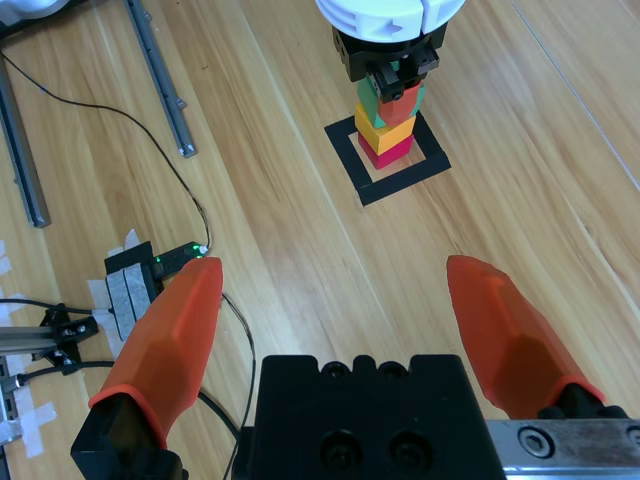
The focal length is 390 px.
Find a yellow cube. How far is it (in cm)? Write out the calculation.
Position in the image: (383, 139)
Opposite edges: (356, 125), (405, 138)
Apparent size = sqrt((405 - 356)^2 + (138 - 125)^2) = 51 px
Actual size: about 4.9 cm
Depth = focal length * actual size / apparent size = 390 * 4.9 / 51 = 37.5 cm
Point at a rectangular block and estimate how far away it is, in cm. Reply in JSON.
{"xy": [381, 160], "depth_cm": 40.2}
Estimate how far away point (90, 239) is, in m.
0.438
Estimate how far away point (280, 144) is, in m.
0.437
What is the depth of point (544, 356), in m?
0.095
